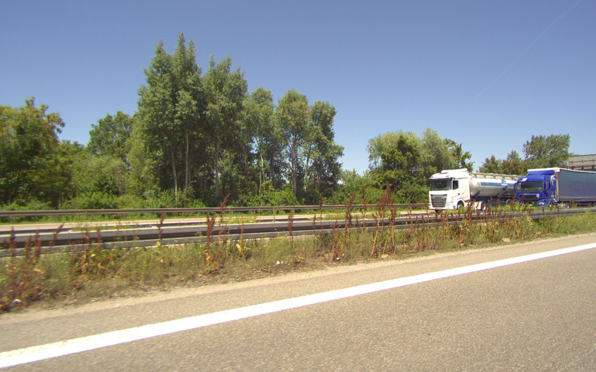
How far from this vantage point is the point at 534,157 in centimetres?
6390

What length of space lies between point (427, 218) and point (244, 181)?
2303cm

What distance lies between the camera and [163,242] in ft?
18.1

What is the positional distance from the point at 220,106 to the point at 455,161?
38.1m

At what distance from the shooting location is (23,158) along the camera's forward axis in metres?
22.5

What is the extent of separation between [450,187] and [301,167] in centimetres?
1786

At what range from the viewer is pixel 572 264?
6825 mm

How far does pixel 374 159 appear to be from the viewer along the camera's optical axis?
46320 mm

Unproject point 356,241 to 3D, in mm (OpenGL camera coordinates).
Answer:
(1352, -1233, -7781)

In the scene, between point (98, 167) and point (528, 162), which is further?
point (528, 162)

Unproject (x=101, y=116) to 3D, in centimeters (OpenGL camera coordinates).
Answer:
(-3477, 1182, -5798)

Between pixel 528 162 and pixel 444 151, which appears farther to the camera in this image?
pixel 528 162

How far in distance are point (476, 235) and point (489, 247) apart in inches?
51.4

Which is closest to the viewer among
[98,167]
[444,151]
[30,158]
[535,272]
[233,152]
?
[535,272]

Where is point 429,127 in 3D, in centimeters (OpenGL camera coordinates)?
(1805, 777, -4601)

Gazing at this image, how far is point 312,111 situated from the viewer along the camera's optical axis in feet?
116

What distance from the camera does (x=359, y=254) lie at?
7.42 metres

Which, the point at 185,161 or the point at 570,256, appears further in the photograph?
the point at 185,161

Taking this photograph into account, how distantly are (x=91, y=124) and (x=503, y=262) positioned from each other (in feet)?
221

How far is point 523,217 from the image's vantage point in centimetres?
1091

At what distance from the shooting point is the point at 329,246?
7332mm

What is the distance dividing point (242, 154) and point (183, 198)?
1171cm

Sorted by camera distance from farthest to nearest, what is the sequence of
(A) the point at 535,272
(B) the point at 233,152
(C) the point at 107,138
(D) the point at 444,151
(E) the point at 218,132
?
1. (C) the point at 107,138
2. (D) the point at 444,151
3. (B) the point at 233,152
4. (E) the point at 218,132
5. (A) the point at 535,272
